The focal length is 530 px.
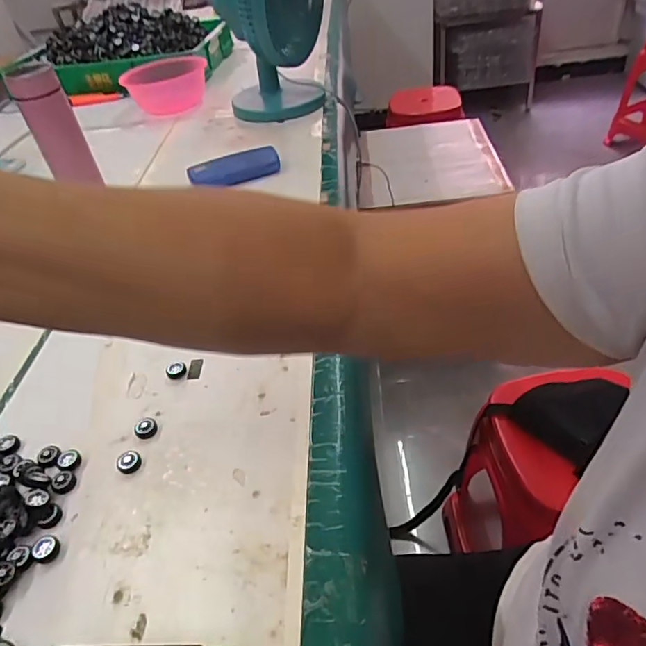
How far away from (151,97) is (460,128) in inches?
38.88

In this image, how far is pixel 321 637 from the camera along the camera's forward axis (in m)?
0.34

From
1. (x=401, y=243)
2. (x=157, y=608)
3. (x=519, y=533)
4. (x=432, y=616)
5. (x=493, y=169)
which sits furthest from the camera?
(x=493, y=169)

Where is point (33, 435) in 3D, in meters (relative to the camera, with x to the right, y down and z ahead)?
(-0.277, 0.108, 0.504)

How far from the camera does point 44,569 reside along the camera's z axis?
400 mm

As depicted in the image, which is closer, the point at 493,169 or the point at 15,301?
the point at 15,301

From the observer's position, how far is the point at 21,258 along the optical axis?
7.89 inches

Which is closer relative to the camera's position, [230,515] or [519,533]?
[230,515]

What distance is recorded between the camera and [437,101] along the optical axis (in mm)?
2269

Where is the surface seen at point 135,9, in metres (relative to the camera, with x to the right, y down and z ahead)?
(-0.490, -0.817, 1.369)

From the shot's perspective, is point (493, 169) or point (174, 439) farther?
point (493, 169)

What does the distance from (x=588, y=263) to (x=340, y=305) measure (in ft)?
0.37

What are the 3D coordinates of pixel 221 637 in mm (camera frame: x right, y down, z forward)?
(-68, 212, 355)

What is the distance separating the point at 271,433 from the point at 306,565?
0.13 metres

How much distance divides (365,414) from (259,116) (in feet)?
2.49

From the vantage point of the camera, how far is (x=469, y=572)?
1.931 feet

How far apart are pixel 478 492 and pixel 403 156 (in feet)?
3.16

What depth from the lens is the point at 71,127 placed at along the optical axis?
2.433 feet

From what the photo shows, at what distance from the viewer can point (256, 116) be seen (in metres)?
1.05

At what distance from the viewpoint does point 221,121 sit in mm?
1086

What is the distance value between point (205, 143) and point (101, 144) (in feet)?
0.95

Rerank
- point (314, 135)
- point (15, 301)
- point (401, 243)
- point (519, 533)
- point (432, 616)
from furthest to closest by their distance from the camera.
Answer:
point (314, 135) → point (519, 533) → point (432, 616) → point (401, 243) → point (15, 301)

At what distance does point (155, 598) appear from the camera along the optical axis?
0.38 m
